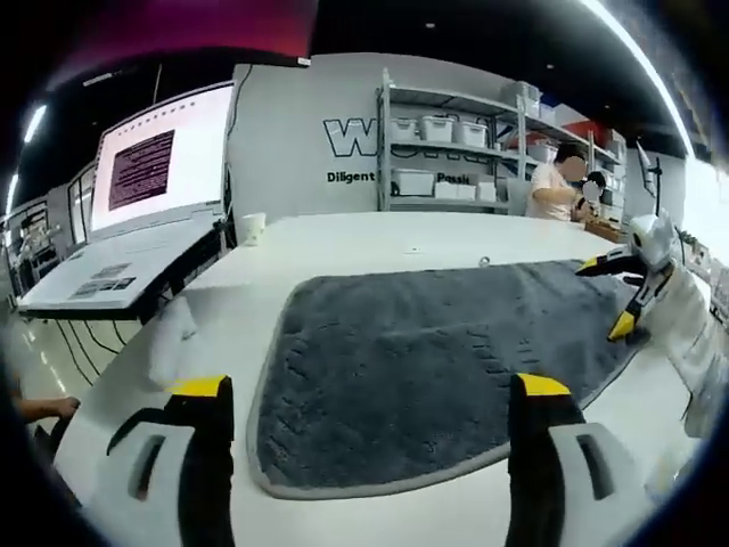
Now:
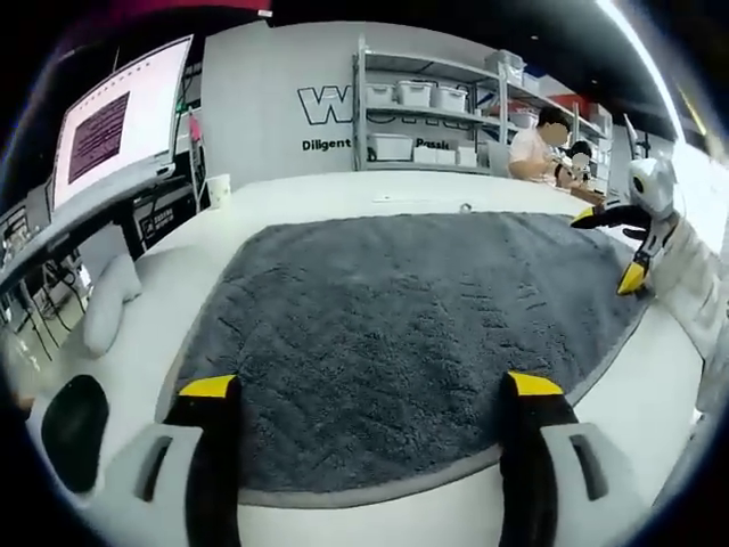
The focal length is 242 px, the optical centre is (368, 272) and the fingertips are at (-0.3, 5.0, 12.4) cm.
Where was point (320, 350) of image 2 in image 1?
[370, 391]
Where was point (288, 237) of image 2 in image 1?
[335, 292]
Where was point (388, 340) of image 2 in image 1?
[420, 382]
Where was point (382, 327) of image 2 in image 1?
[415, 373]
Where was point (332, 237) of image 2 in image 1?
[372, 294]
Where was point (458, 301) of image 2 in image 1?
[473, 352]
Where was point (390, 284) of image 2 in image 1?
[421, 337]
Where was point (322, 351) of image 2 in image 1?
[372, 391]
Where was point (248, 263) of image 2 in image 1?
[304, 317]
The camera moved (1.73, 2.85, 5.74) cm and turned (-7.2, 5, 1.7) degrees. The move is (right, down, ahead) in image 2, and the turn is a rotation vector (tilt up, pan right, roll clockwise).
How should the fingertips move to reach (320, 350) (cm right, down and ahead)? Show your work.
In image 1: (370, 391)
Lens distortion: too large to triangulate
Estimated depth ≈ 13.4 cm
Right of the camera ≈ -2.8 cm
Down from the camera ≈ 4.6 cm
Offset = (right, down, depth) − fingertips = (-2.8, 4.6, 13.4) − (-0.3, 5.0, 12.4) = (-2.5, -0.4, 1.0) cm
Between the fingers? maybe
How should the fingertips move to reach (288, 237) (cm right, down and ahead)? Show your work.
In image 1: (335, 292)
Lens distortion: too large to triangulate
Estimated depth ≈ 28.8 cm
Right of the camera ≈ -10.0 cm
Down from the camera ≈ -4.3 cm
Offset = (right, down, depth) − fingertips = (-10.0, -4.3, 28.8) − (-0.3, 5.0, 12.4) = (-9.7, -9.3, 16.4) cm
Between the fingers? no
